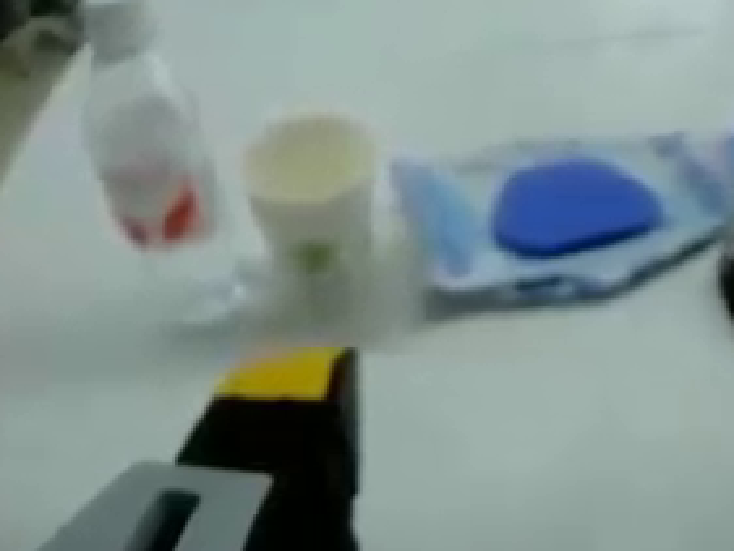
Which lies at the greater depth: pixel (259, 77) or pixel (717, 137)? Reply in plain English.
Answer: Of pixel (259, 77) and pixel (717, 137), the more remote from the camera is pixel (259, 77).
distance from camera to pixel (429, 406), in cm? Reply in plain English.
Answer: From the viewpoint of this photo, pixel (429, 406) is 25.4 cm away.
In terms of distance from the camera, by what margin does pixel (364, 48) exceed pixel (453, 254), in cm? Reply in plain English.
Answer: The depth offset of pixel (364, 48) relative to pixel (453, 254) is 21.9 cm.
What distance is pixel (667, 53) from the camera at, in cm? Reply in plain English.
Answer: The distance from the camera to pixel (667, 53) is 47.1 cm.
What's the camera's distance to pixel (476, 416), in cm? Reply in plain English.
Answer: The camera is separated from pixel (476, 416) by 24.6 cm.
